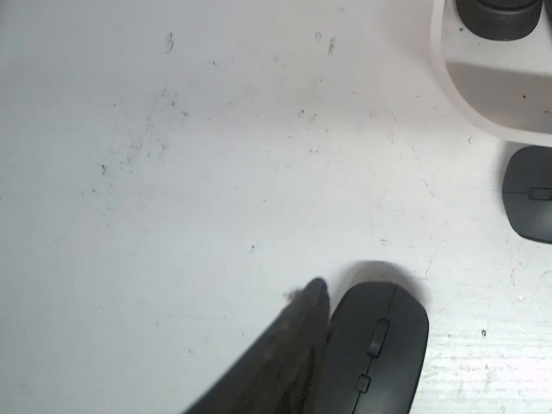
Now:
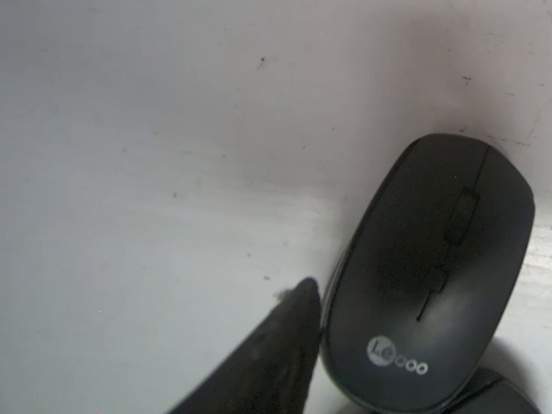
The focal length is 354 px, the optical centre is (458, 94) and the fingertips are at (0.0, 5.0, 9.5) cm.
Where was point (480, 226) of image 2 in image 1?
[391, 342]
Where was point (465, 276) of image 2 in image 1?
[383, 378]
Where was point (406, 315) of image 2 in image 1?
[344, 411]
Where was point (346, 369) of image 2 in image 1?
out of view
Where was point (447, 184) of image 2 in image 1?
[368, 317]
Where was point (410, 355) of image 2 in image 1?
out of view
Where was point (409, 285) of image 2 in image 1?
[345, 390]
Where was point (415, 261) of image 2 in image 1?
[348, 373]
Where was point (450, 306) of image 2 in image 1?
[373, 401]
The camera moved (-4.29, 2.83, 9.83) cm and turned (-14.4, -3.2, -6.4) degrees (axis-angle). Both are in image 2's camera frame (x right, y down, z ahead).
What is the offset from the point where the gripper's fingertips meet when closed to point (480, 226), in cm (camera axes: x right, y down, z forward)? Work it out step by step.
Match in image 1: (391, 342)
Lens distortion: small
Corrected for the turn = (391, 342) rotated by (14.4, 3.2, 6.4) degrees = (399, 219)
Disparity in x = 399 - 480 = -81 px
Pixels from centre = 399 - 458 = -59 px
Depth = (focal length × move right - pixels from centre × move ahead) / disparity = (354 × (-4.29) - (-59) × 9.83) / (-81) = (-1518.66 - (-579.97)) / (-81) = -938.69 / (-81) = 11.6 cm
Right of the camera ≈ 0.7 cm
Down from the camera ≈ 4.1 cm
Offset = (right, down, depth) - fingertips = (0.7, 4.1, 11.6) - (0.0, 5.0, 9.5) = (0.7, -0.9, 2.1) cm
Between the fingers? no
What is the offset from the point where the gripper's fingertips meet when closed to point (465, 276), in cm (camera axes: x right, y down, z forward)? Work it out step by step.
Match in image 1: (383, 378)
Lens distortion: small
Corrected for the turn = (383, 378) rotated by (14.4, 3.2, 6.4) degrees = (391, 245)
Disparity in x = 391 - 465 = -74 px
Pixels from centre = 391 - 458 = -67 px
Depth = (focal length × move right - pixels from centre × move ahead) / disparity = (354 × (-4.29) - (-67) × 9.83) / (-74) = (-1518.66 - (-658.61)) / (-74) = -860.05 / (-74) = 11.6 cm
Right of the camera ≈ 0.2 cm
Down from the camera ≈ 5.6 cm
Offset = (right, down, depth) - fingertips = (0.2, 5.6, 11.6) - (0.0, 5.0, 9.5) = (0.2, 0.6, 2.1) cm
Between the fingers? no
